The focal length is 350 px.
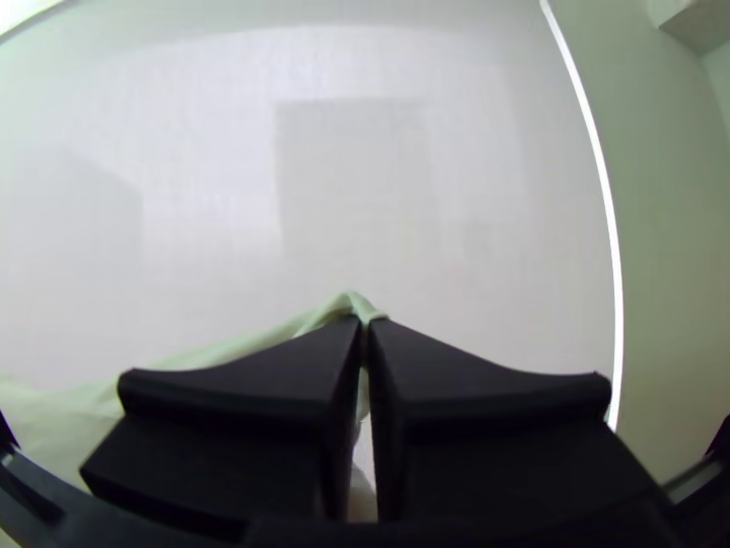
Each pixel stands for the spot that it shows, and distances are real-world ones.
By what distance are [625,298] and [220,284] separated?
0.67 meters

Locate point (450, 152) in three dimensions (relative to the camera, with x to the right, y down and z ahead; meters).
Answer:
(0.128, -0.178, 0.485)

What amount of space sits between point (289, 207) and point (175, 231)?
16.3cm

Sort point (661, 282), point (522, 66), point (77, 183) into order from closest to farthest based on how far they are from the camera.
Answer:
point (77, 183)
point (661, 282)
point (522, 66)

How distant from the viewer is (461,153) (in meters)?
0.49

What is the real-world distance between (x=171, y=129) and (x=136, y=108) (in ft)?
0.28

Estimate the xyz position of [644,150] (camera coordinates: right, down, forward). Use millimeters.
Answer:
(502, -202, 444)

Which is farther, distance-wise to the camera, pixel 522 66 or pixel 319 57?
pixel 522 66

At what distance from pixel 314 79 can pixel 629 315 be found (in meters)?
0.67

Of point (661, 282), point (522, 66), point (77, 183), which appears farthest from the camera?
point (522, 66)

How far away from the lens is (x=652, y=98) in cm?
40.4

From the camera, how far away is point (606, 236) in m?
0.53

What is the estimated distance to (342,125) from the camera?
461mm

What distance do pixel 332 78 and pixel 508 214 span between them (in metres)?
0.34

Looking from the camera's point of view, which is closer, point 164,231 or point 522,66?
point 164,231

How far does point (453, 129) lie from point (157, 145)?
448mm

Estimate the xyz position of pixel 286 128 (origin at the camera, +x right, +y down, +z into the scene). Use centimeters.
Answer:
(-11.2, -20.2, 45.0)

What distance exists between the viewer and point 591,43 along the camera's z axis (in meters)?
0.49

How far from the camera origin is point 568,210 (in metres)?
0.52

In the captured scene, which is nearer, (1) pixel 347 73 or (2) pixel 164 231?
(2) pixel 164 231

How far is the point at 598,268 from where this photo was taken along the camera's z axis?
529mm

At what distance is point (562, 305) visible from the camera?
1.685ft

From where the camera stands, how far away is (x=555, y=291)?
1.679ft
